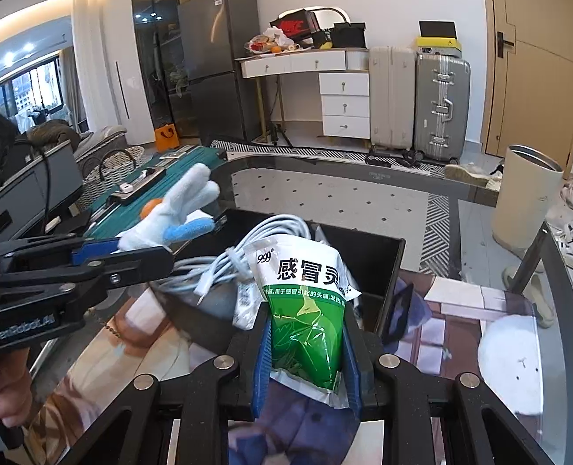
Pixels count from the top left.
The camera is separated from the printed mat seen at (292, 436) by 5.9 inches.
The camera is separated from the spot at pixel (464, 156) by 62.9 inches.
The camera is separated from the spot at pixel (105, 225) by 18.7 inches.
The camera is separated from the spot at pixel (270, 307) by 4.2 inches.
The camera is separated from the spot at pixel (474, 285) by 9.3 inches.
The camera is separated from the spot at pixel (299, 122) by 90.8 inches.
